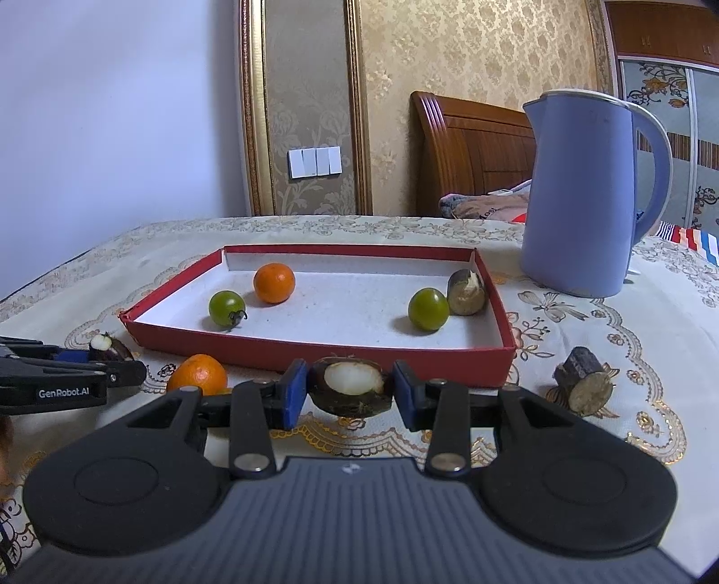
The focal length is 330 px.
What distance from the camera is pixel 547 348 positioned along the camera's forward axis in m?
0.24

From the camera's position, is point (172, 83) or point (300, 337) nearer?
point (300, 337)

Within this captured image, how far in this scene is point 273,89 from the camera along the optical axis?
2.796ft

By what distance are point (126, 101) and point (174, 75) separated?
0.17 meters

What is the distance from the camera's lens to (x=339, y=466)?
57 mm

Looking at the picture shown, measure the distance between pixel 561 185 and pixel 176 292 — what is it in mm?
435

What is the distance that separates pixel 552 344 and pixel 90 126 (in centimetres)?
116.1

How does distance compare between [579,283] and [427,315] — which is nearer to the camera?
[427,315]

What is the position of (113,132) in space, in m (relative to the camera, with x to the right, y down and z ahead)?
(-0.706, -0.454, 0.726)

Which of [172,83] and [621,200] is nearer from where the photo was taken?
[621,200]

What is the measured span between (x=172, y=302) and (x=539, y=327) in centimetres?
36.2

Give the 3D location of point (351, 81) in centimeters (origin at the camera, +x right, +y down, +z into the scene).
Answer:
(0.1, -66.6, 94.5)

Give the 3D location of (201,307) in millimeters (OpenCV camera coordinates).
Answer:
(-160, 23, 330)

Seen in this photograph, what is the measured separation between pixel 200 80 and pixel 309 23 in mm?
387

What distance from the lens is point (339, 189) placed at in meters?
1.06

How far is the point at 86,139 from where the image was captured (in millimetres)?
683

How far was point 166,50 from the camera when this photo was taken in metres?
0.71

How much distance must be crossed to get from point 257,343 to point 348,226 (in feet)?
1.31

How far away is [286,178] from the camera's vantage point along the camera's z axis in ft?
3.18

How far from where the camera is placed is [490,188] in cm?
126.7

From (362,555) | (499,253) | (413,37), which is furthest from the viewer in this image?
(413,37)

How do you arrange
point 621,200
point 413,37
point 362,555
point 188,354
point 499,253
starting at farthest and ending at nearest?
point 413,37, point 499,253, point 621,200, point 188,354, point 362,555

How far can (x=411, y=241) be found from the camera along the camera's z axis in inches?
19.49
